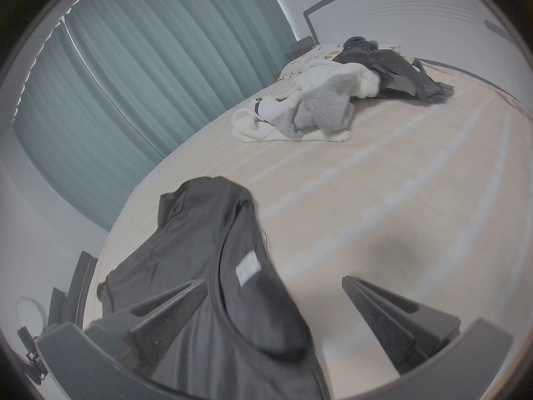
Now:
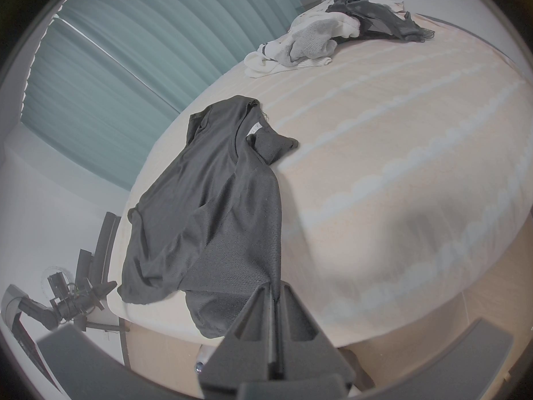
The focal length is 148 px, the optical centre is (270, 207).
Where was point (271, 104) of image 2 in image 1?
[272, 209]
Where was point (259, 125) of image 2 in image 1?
[255, 262]
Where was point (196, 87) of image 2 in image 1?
[181, 132]
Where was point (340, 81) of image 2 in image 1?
[378, 186]
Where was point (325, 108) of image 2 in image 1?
[370, 257]
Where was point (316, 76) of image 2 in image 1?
[337, 166]
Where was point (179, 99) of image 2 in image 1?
[164, 143]
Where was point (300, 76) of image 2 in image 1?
[310, 159]
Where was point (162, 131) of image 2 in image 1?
[144, 174]
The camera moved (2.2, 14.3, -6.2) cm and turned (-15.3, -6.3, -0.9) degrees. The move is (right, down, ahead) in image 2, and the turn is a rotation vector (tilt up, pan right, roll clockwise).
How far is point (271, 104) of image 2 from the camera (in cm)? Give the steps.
Match in image 1: (272, 209)
Lens distortion: too large to triangulate
Depth ≈ 23.7 cm
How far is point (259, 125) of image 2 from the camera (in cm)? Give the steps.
Match in image 1: (255, 262)
Lens distortion: too large to triangulate
Depth ≈ 21.7 cm
